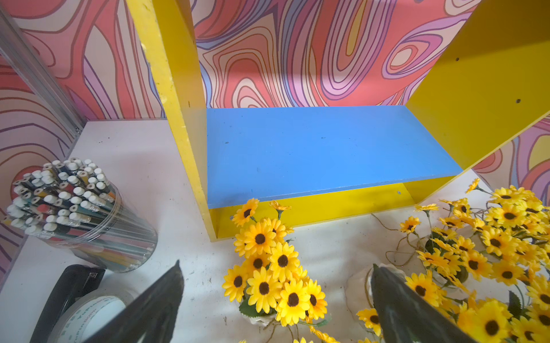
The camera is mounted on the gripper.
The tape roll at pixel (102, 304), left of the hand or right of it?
left
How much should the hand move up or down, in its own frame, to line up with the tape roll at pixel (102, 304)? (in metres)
down: 0.208 m
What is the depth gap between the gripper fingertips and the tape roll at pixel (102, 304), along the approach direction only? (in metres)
roughly 0.106 m
